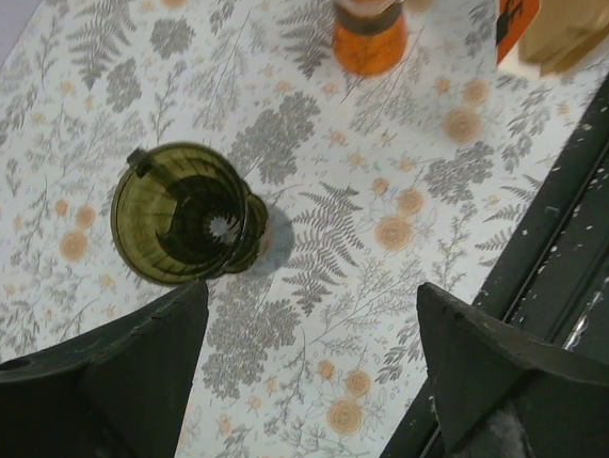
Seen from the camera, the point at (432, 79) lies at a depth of 48.7 cm.
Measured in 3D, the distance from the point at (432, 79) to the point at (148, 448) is 48.8 cm.
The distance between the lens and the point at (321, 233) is 49.1 cm.
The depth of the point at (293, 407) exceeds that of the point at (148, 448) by 37.6 cm.
